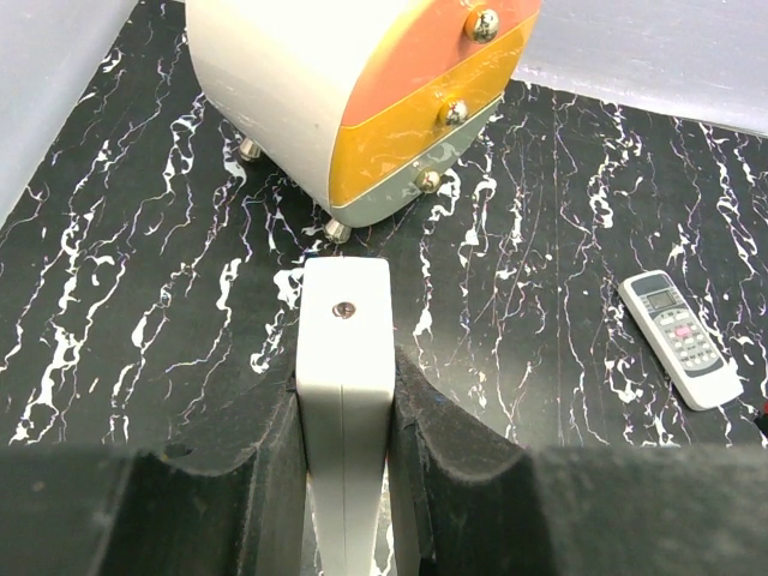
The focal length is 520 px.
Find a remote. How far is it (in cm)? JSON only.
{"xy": [706, 378], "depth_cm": 45.8}
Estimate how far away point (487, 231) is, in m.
0.522
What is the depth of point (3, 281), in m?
0.431
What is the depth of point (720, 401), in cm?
45.2
